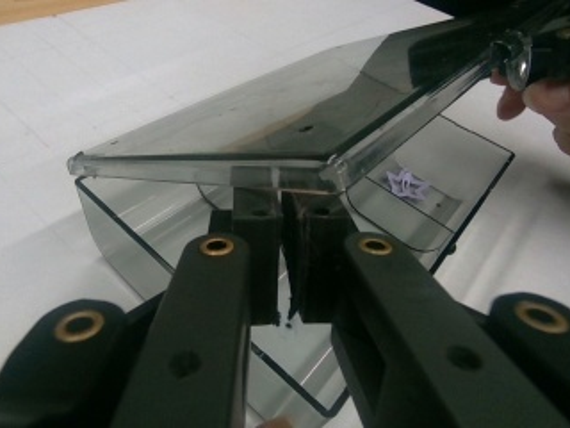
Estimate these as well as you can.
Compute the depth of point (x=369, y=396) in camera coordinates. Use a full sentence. The estimated depth of point (x=369, y=396) from the camera is 7.1 centimetres.
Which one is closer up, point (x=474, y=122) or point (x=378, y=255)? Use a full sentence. Of point (x=474, y=122) and point (x=378, y=255), the camera is closer to point (x=378, y=255).
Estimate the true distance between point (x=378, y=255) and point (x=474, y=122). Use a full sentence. In the real scene, point (x=378, y=255) and point (x=474, y=122) are separated by 31.0 centimetres, point to point.
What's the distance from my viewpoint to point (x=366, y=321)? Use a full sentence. Measured from the camera, point (x=366, y=321) is 7.0 centimetres away.
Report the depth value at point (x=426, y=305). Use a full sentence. The distance between the lens and point (x=426, y=305) is 6.4 centimetres.
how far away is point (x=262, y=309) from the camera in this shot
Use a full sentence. Point (x=262, y=309) sits 8.5 centimetres from the camera.
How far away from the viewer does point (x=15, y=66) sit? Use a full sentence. Point (x=15, y=66) has a depth from the camera of 25.6 centimetres.
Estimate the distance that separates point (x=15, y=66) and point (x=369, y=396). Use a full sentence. In the real scene, point (x=15, y=66) and point (x=369, y=396) are separated by 30.8 centimetres, point to point.
